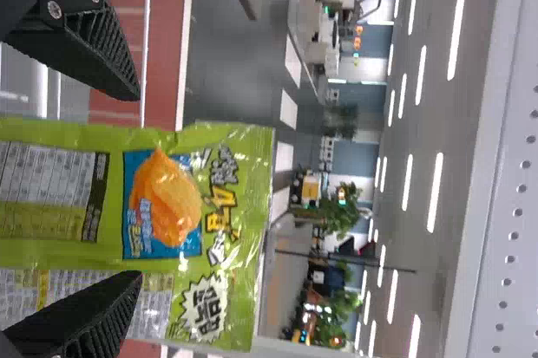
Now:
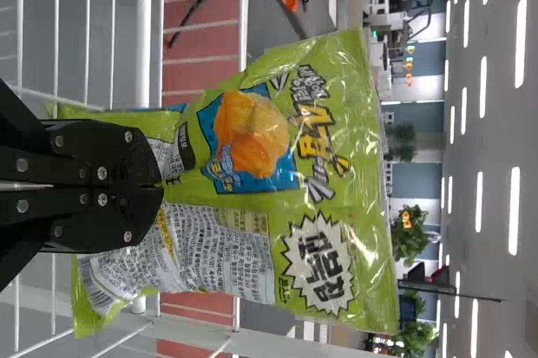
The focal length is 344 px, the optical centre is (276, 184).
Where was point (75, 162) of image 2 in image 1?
moved
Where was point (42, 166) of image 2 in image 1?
out of view
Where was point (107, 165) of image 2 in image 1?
moved
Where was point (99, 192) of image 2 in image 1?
moved
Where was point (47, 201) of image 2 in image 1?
out of view
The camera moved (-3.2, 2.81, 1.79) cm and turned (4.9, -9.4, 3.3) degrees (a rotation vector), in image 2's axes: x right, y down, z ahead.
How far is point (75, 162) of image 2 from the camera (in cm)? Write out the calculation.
Match in image 1: it moved, so can't triangulate
Depth ≈ 11.9 cm
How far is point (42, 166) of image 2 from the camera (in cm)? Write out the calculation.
Match in image 1: out of view, so can't triangulate
Depth ≈ 10.5 cm
